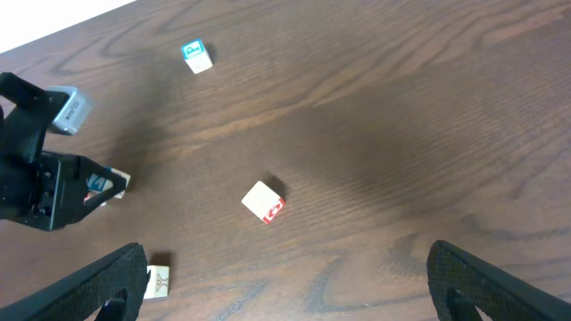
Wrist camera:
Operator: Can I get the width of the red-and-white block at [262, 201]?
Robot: 3.8 cm
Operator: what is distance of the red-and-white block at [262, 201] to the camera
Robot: 30.0 cm
